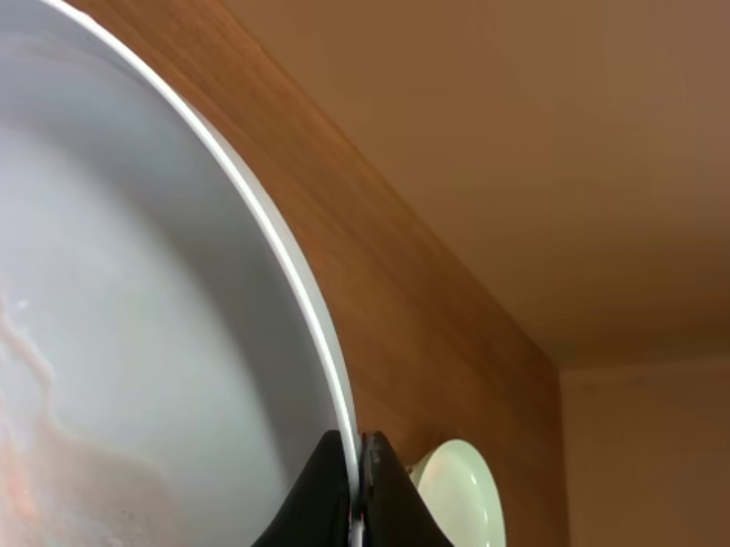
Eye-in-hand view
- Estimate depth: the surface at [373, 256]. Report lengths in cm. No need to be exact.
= 50
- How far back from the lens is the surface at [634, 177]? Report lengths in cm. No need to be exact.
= 50
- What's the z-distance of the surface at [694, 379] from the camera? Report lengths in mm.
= 741
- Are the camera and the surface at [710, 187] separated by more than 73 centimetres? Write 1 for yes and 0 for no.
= 0
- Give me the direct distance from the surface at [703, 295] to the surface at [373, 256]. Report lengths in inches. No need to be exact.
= 18
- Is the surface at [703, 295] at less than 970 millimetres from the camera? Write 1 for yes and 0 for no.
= 1
